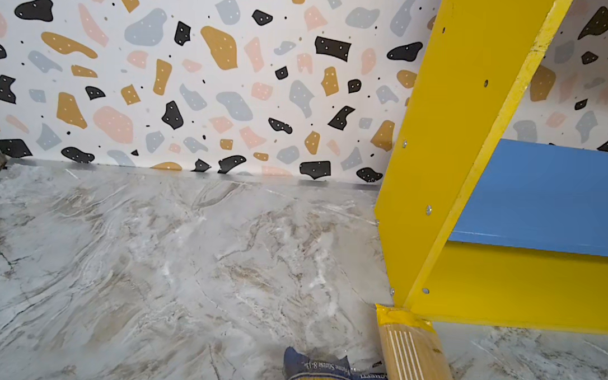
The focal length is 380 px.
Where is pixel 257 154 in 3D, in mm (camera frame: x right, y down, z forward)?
(-82, -53, 662)

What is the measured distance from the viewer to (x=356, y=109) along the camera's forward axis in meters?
0.634

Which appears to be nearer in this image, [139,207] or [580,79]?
[139,207]

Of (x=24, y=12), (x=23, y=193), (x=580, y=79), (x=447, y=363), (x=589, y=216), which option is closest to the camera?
(x=447, y=363)

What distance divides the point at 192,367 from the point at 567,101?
695 mm

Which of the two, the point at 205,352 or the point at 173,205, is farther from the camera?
the point at 173,205

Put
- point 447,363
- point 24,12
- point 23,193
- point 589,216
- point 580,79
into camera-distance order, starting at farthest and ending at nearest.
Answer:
point 580,79 > point 23,193 > point 24,12 > point 589,216 > point 447,363

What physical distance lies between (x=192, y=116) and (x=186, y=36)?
11.0cm

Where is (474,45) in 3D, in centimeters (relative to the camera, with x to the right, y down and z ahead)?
(15.6, -12.0, 36.7)

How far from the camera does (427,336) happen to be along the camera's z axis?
1.344 feet

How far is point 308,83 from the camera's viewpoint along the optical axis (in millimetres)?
601

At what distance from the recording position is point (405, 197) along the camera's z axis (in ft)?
1.608

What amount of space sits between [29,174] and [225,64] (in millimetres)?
337

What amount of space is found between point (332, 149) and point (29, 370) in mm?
510

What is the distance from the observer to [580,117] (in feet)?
2.214

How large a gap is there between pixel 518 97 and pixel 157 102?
19.27 inches

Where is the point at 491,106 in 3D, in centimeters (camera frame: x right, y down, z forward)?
(15.4, -6.1, 32.3)

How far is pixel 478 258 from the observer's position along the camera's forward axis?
0.556 meters

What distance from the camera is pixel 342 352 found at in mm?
419

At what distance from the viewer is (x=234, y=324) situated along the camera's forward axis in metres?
0.426

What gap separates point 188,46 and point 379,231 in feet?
1.225

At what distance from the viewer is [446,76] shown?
0.415 meters
